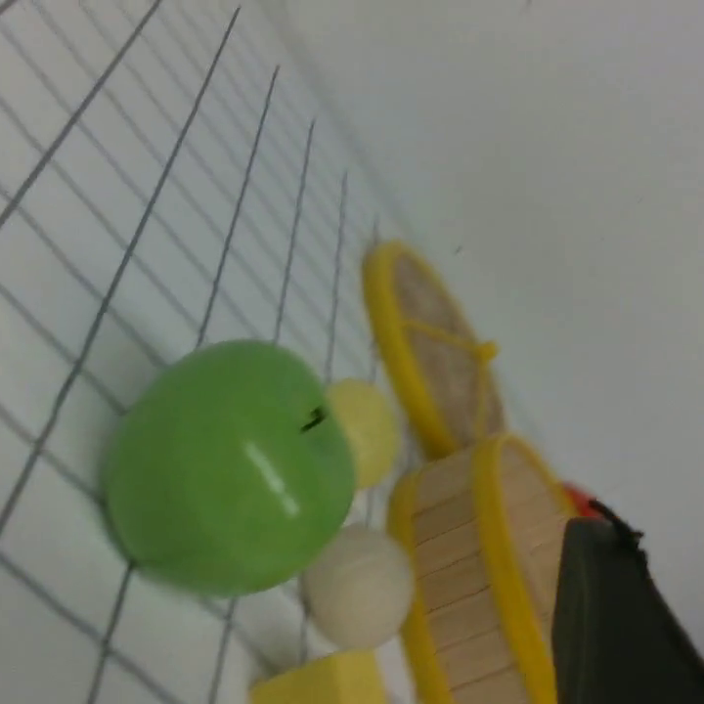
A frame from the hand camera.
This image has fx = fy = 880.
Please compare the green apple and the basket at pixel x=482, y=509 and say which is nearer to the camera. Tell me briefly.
The green apple, I think.
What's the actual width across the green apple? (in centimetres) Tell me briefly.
Somewhere near 7.8 cm.
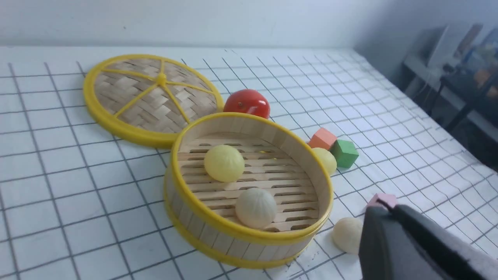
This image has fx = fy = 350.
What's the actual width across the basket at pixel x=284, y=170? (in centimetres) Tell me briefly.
Somewhere near 19.8 cm.
